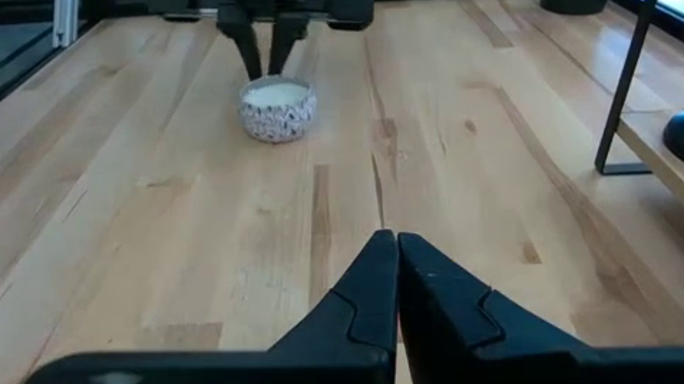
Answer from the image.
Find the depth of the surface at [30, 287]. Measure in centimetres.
27.5 cm.

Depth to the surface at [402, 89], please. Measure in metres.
Around 0.444 m.

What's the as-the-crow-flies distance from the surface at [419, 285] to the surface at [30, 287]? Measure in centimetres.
My estimate is 27.5 cm.

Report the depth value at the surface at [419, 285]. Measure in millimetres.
About 81 mm from the camera.

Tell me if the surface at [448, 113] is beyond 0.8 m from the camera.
no

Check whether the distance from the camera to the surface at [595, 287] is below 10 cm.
no

